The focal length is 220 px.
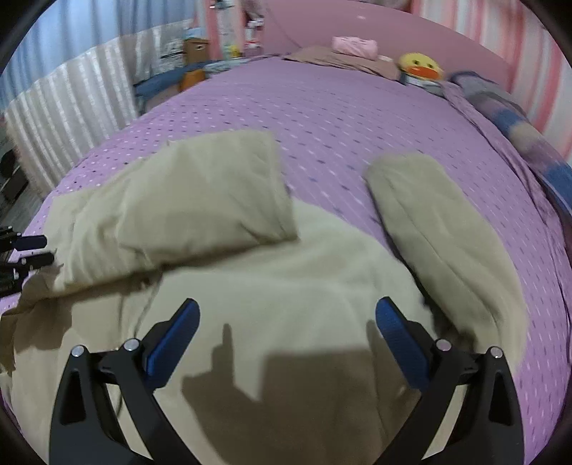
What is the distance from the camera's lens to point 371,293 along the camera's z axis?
15.7 cm

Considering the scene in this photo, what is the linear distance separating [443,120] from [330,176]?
2.137 feet

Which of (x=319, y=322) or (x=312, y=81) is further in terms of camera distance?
(x=312, y=81)

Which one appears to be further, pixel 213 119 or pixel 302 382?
pixel 213 119

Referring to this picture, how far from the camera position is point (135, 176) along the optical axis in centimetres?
19.4

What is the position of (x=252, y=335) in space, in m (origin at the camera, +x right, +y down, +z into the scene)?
(-0.024, 0.073, 0.150)

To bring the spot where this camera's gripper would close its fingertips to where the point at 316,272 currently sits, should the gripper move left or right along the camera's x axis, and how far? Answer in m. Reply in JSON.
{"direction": "right", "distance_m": 0.024}

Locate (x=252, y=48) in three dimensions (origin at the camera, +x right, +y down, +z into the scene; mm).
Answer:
(-271, -1561, 1310)

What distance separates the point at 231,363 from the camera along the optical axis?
13.5cm

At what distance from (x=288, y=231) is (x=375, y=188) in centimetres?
16.7

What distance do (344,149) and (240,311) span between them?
348 millimetres

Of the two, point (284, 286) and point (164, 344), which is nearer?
point (164, 344)

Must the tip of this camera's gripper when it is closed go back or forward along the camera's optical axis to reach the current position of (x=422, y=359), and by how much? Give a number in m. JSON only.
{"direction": "back", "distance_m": 0.071}

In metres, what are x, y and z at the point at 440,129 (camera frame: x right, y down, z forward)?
(0.486, -0.335, 0.501)

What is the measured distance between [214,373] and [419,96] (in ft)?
3.929

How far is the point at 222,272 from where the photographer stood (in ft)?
0.599

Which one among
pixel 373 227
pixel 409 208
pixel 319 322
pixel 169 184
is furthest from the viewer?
pixel 373 227

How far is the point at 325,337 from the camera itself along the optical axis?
0.468ft

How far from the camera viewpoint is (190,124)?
0.476 metres

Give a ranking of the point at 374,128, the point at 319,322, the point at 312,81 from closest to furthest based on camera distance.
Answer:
1. the point at 319,322
2. the point at 374,128
3. the point at 312,81

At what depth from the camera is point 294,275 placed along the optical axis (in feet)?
0.559

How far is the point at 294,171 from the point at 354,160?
112 mm

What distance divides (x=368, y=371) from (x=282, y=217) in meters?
0.144

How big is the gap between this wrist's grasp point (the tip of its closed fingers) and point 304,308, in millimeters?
39

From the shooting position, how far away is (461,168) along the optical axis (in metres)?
0.376

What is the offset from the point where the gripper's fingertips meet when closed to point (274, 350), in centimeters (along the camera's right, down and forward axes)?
(-0.9, 4.3, 1.1)

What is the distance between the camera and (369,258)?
0.176 meters
